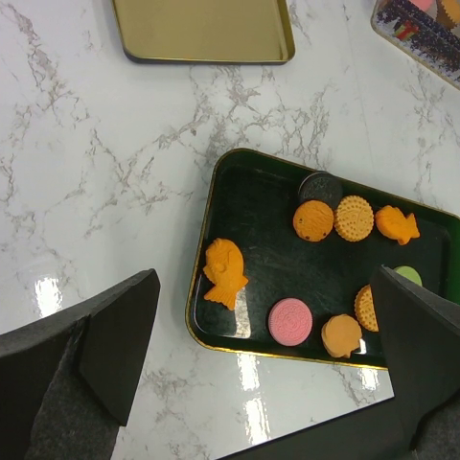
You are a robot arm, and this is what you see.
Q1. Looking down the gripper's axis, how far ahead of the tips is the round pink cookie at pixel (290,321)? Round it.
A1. I'd say 3 inches.

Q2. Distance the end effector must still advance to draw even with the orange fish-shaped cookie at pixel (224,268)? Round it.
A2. Roughly 4 inches ahead of the tips.

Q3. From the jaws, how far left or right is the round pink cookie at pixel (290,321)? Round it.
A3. 1 inch to the right, approximately.

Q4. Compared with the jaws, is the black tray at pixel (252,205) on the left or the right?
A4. It's left for the black tray at pixel (252,205).

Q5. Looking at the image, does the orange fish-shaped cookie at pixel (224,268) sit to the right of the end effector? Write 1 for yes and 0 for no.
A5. 0

